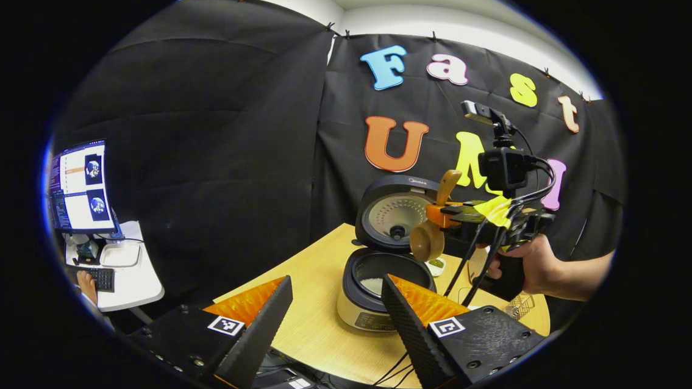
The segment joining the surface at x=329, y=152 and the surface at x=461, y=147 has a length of 68.1 cm.
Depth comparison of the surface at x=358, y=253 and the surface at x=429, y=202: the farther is the surface at x=358, y=253.
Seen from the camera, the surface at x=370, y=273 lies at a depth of 50.5 cm.
